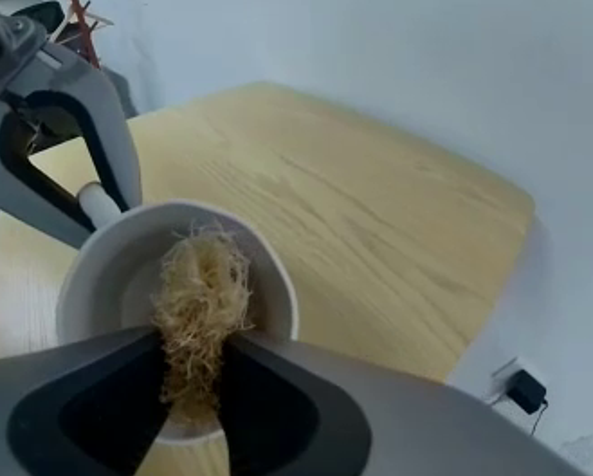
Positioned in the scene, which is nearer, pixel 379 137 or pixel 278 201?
pixel 278 201

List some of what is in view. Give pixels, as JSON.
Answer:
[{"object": "cup", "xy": [101, 282]}]

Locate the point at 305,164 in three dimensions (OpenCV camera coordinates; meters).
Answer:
(0.014, -0.093, 0.354)

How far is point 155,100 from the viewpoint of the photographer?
3.726ft

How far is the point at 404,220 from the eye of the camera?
0.30 meters

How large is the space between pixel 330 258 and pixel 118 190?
0.20 metres

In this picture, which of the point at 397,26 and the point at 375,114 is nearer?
the point at 397,26

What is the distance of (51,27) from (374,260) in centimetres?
146.5

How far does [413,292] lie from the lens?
0.25 m

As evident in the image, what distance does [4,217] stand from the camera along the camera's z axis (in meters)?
0.22

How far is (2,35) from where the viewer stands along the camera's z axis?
54 millimetres

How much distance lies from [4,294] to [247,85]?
1.955ft

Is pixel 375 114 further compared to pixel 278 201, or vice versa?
pixel 375 114

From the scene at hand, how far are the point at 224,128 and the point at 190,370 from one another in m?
0.40

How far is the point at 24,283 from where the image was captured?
18.0 centimetres

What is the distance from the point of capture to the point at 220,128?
406 millimetres

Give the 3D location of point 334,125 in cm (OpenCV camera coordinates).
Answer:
(6.8, -17.8, 43.2)

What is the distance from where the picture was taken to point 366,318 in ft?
0.76
